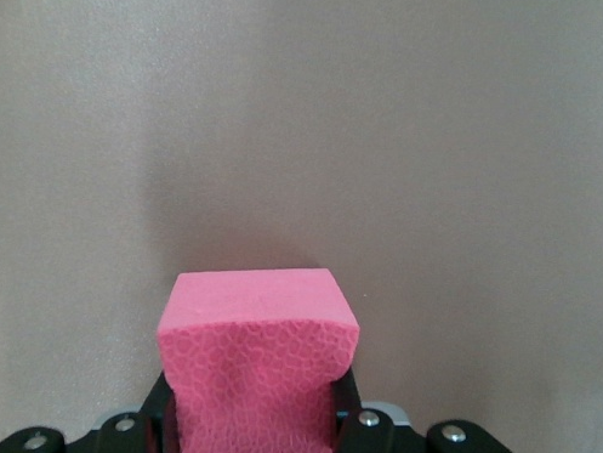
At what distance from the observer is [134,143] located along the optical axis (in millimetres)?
176

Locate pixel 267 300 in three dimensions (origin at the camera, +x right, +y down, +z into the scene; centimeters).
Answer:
(-1.1, 2.3, 14.8)

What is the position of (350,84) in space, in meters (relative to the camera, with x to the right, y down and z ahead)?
(0.019, -0.056, 0.183)

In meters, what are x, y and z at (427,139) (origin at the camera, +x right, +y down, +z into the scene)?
(0.051, -0.035, 0.190)

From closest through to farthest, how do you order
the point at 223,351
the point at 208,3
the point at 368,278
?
the point at 223,351, the point at 208,3, the point at 368,278

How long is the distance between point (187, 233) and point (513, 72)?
14.7cm

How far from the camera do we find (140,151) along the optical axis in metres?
0.177

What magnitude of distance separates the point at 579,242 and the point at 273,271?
13.4cm

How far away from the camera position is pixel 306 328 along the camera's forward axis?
0.134 m

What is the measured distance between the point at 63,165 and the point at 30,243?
0.106 ft

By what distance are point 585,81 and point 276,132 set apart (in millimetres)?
131

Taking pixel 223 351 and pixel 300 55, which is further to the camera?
pixel 300 55

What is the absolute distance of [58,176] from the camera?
0.571 ft

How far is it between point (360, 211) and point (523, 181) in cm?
7.1

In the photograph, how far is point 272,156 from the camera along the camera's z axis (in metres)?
0.184

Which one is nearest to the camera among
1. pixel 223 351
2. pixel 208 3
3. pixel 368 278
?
pixel 223 351

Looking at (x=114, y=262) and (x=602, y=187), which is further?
(x=602, y=187)

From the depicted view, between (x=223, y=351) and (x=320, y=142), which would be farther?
(x=320, y=142)

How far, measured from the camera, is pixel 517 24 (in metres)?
0.188

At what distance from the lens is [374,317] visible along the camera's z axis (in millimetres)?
199

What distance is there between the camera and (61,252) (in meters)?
0.177

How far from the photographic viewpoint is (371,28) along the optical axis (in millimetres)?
181

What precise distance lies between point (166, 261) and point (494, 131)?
0.143m
